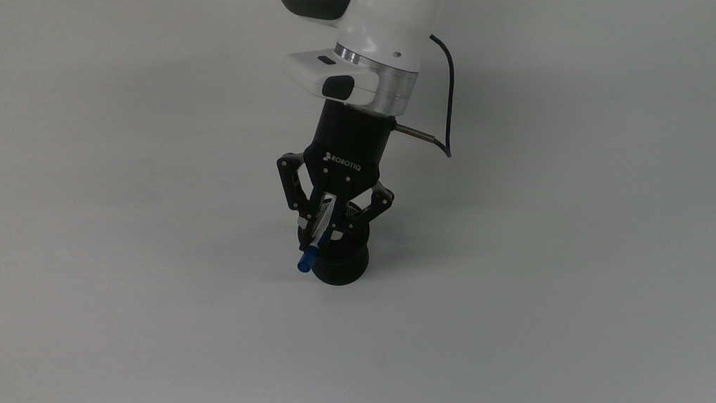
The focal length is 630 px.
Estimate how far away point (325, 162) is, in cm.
66.4
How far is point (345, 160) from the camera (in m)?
0.66
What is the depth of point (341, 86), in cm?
58.6
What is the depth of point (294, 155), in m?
0.67
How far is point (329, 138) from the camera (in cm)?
63.3
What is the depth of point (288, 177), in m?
0.67
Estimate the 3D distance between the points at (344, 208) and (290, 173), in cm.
6.8
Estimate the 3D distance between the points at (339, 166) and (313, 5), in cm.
16.3
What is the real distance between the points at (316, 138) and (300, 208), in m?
0.09
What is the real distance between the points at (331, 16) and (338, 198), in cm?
18.5
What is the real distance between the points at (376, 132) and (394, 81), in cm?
5.6
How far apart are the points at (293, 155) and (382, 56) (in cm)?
15.3
